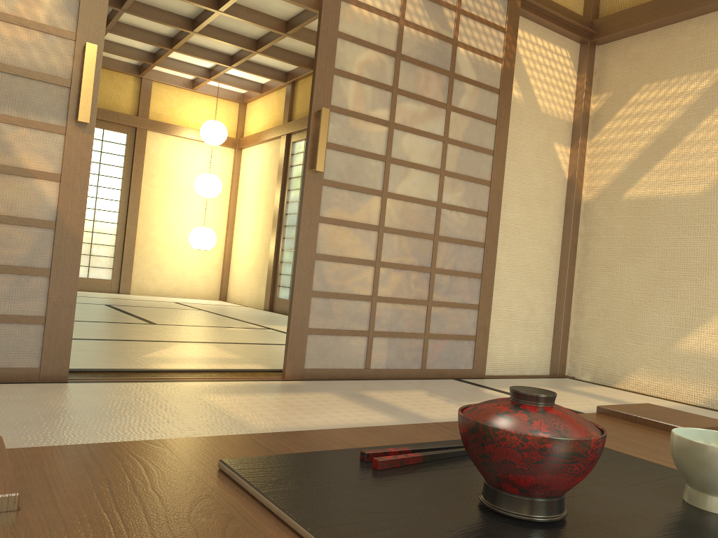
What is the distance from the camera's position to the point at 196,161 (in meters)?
8.77

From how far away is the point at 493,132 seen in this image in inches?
142

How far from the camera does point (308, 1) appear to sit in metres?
5.61

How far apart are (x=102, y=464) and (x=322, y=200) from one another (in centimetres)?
258

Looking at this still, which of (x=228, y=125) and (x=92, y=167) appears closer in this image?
(x=92, y=167)

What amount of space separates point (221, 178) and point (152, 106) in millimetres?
1325

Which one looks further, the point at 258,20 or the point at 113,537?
the point at 258,20

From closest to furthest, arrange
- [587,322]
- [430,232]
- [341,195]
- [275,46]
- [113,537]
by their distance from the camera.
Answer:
[113,537]
[341,195]
[430,232]
[587,322]
[275,46]

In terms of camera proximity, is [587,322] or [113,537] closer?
[113,537]

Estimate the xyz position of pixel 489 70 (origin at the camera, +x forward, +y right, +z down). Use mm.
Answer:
(3580, 749, -1144)

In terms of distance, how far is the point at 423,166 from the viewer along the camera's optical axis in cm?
333

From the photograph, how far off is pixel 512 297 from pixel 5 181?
2828mm

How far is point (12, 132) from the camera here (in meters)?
2.26

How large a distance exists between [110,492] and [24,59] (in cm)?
233

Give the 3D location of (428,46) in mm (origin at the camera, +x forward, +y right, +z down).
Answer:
(3323, 369, -1190)

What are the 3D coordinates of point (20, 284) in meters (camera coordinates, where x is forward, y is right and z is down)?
(2.30, -1.25, 0.06)

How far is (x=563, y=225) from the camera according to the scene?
13.6ft

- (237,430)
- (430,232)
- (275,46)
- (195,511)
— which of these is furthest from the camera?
(275,46)

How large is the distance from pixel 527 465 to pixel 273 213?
7627 millimetres

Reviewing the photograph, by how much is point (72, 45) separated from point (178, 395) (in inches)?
54.5

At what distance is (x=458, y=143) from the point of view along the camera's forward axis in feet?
11.4

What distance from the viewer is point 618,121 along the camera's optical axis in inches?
158

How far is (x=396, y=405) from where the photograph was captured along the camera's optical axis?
8.33ft
